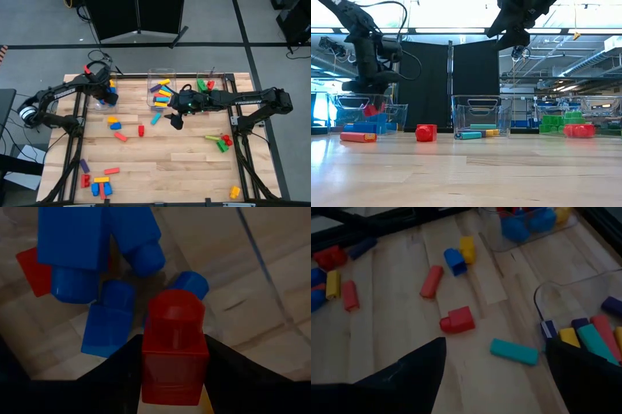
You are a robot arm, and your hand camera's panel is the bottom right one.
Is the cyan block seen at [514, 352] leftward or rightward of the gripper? right
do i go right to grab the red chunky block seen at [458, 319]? no
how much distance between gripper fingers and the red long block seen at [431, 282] 316 mm
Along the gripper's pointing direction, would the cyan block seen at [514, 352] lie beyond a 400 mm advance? no
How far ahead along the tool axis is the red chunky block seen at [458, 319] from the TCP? 205 mm
